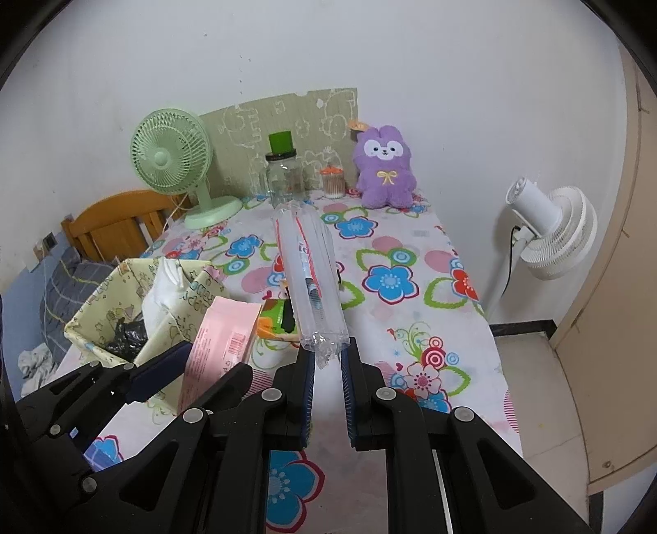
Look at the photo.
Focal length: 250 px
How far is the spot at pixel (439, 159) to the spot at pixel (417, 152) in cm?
Approximately 6.8 cm.

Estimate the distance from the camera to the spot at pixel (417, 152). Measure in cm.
Somewhere near 58.4 cm.

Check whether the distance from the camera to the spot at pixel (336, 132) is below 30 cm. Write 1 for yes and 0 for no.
0

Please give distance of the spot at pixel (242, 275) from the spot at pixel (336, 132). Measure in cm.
Somewhere around 44.9 cm.

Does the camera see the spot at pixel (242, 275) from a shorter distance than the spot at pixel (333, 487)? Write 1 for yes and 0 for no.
0

